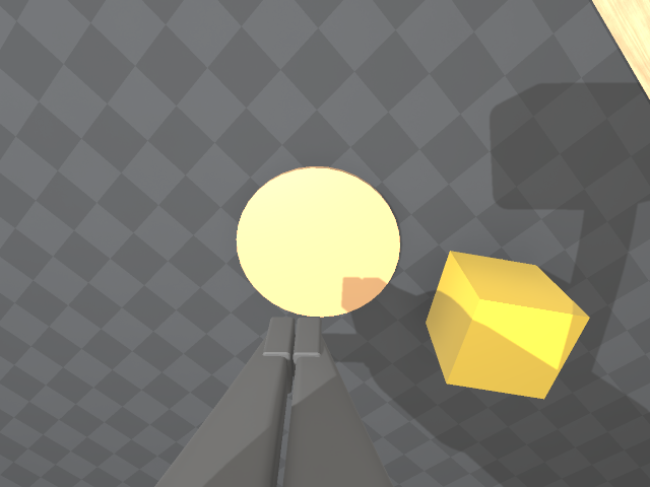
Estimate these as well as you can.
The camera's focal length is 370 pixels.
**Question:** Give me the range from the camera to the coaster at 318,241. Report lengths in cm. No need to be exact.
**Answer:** The depth is 20 cm.

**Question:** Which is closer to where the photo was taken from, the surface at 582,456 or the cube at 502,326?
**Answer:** the cube at 502,326

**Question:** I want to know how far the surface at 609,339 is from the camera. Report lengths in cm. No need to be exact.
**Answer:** Looks like 22 cm.

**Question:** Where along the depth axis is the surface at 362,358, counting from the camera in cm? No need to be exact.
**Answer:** Roughly 24 cm from the viewpoint.

